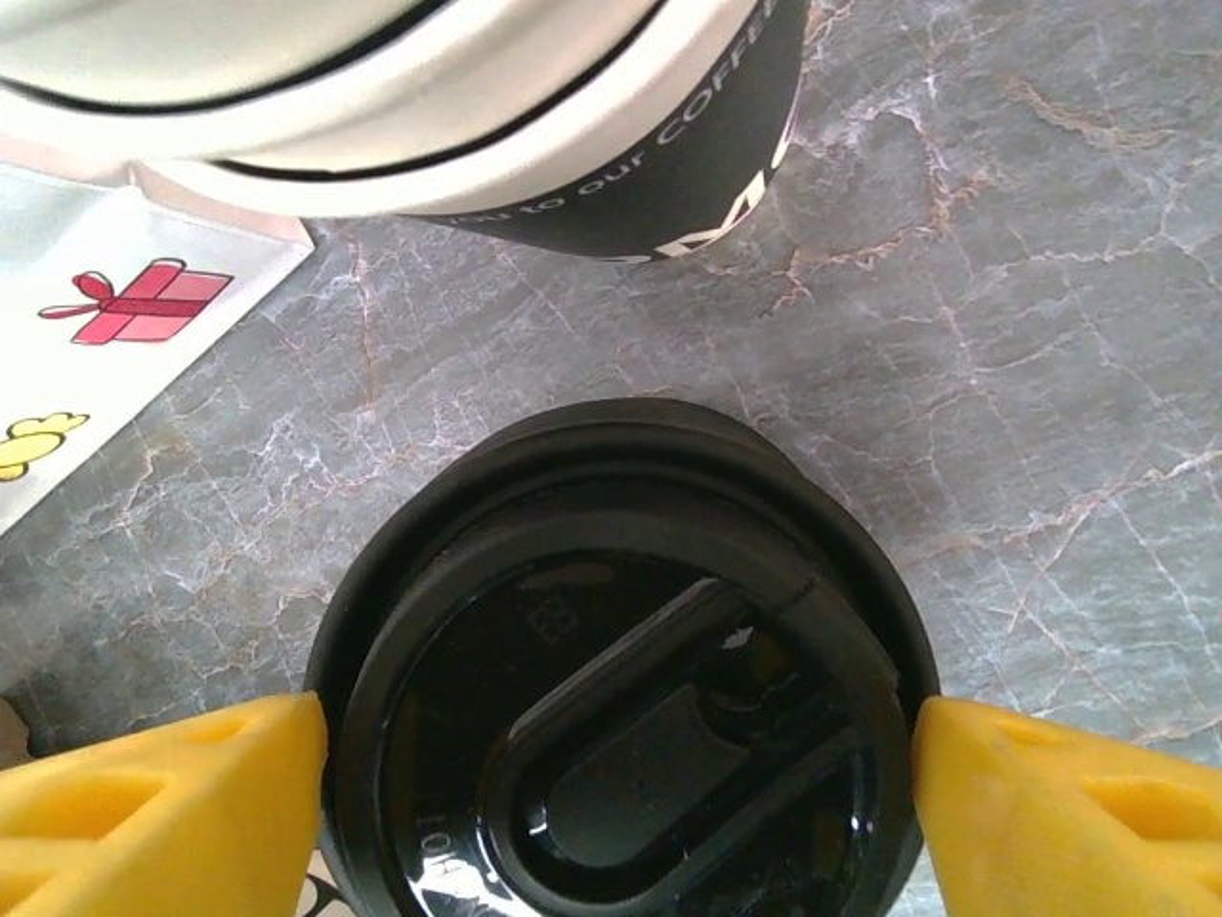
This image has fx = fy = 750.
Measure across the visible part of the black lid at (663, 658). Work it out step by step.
True size ~ 8.0 cm
Opposite edges: (312, 658), (930, 658)
Size in pixels = 930 - 312 = 618 px
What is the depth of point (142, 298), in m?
0.170
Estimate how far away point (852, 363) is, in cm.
15.8
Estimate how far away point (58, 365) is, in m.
0.175
